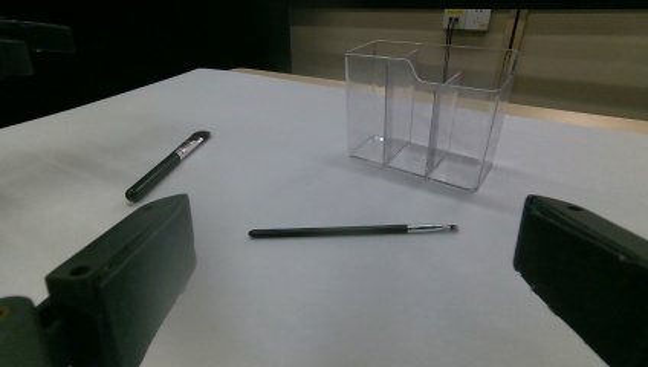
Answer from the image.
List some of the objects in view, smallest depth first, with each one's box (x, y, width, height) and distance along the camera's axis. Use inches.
1. clear plastic organizer: [345, 41, 175, 150], 10.1 in
2. white power outlet: [442, 9, 49, 22], 50.9 in

